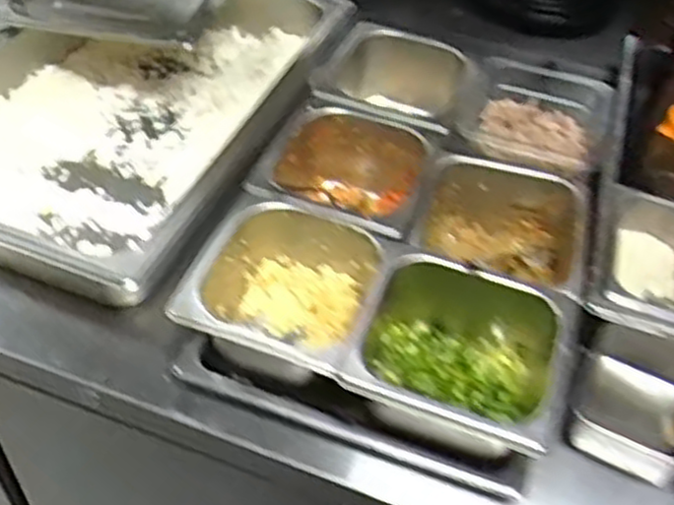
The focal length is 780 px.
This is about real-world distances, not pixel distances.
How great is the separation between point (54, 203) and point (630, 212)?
636mm

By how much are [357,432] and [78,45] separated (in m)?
0.676

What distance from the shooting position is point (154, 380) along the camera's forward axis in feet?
2.337

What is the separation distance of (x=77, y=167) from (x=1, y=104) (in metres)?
0.122

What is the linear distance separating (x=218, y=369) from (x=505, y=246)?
35.1 centimetres

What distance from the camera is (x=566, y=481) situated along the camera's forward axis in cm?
69.3

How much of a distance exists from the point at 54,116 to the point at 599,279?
2.167 ft

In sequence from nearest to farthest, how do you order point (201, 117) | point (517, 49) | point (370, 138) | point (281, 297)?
point (281, 297) → point (370, 138) → point (201, 117) → point (517, 49)

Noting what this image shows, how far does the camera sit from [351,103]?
34.40 inches

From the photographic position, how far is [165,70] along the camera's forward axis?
3.535 ft

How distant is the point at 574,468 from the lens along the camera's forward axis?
2.300 feet

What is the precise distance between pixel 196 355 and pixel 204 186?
164 millimetres

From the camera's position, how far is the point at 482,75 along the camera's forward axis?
0.971 metres

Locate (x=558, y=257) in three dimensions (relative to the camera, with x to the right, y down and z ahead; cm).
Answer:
(23.1, 0.5, 82.2)

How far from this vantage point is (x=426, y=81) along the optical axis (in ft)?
3.291

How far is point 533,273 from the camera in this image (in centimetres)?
78.9

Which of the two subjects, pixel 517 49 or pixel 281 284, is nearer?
pixel 281 284

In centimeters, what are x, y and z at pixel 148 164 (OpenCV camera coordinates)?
(-22.7, -10.5, 92.8)

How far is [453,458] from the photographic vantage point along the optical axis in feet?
2.213

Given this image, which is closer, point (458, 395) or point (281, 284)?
point (458, 395)

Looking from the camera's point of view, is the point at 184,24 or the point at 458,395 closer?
the point at 458,395

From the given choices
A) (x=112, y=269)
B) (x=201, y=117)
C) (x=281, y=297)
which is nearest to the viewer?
(x=112, y=269)

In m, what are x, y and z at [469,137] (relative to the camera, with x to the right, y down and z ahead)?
(0.145, -0.126, 0.860)
